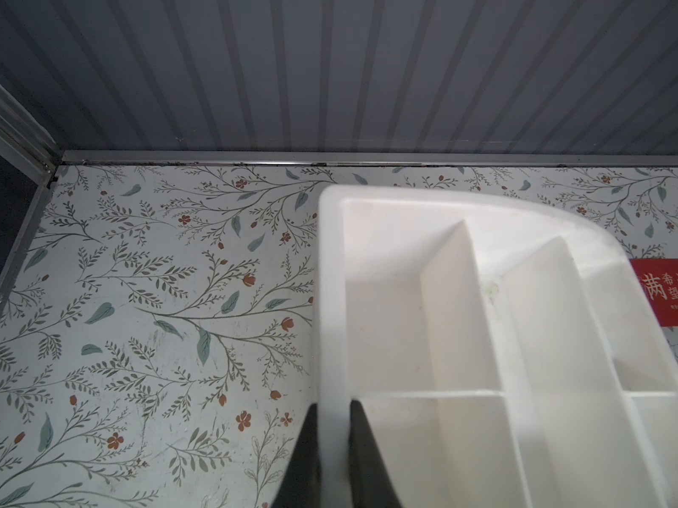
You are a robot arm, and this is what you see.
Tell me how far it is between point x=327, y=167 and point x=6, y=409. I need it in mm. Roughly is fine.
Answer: Close to 460mm.
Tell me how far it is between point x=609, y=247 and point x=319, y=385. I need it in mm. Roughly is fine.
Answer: Close to 171mm.
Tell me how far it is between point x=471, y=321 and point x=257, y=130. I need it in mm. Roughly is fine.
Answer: Close to 415mm.
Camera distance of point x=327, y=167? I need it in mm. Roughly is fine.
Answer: It's 451mm away.
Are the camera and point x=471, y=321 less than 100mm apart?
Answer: Nope.
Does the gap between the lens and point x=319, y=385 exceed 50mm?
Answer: Yep.
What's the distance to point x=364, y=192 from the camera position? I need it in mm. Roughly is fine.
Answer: Around 132mm.
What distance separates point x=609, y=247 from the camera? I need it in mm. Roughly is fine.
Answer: Estimated at 156mm.
